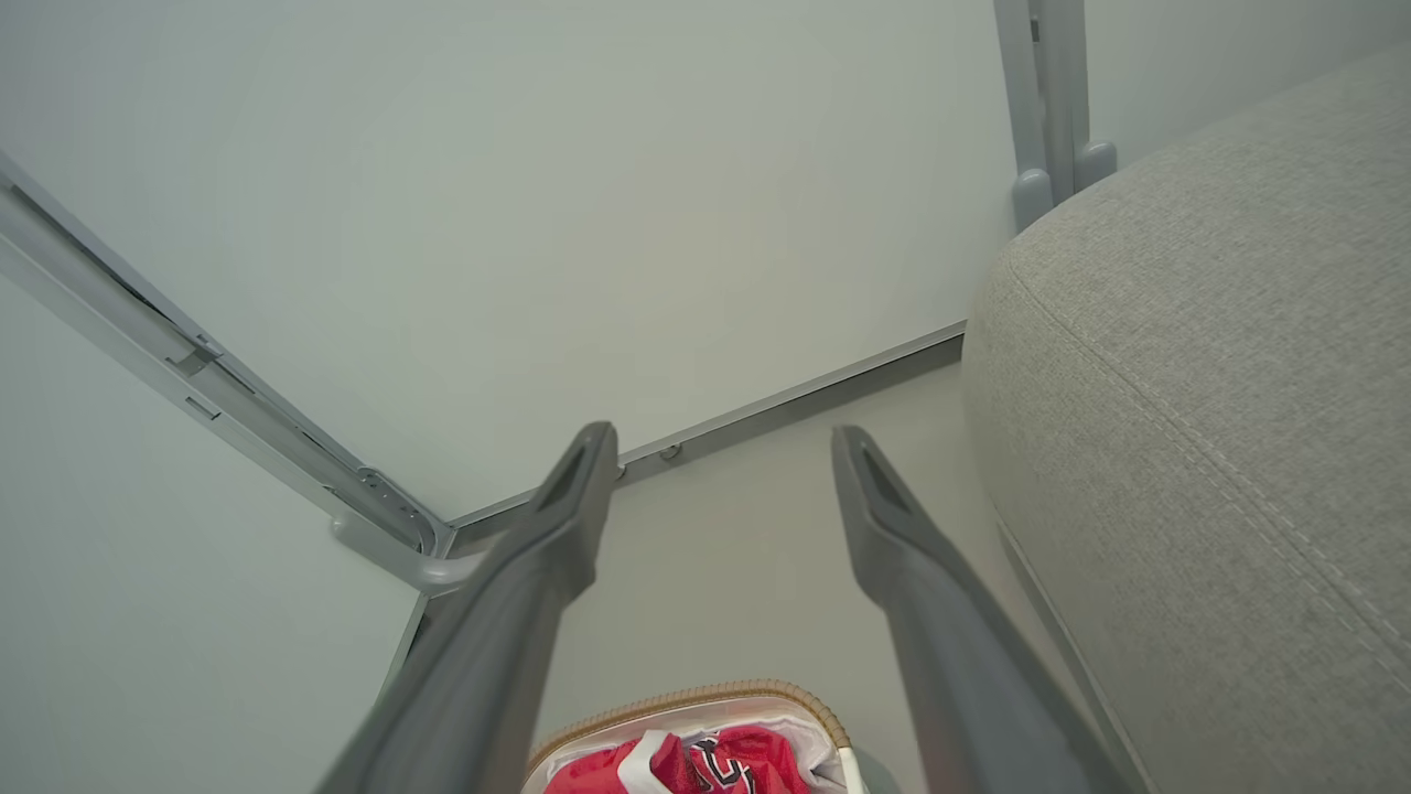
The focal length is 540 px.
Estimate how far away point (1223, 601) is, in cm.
19.0
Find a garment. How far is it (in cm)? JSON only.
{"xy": [736, 762], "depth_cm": 37.8}
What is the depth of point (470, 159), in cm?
54.3
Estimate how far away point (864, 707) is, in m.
0.49
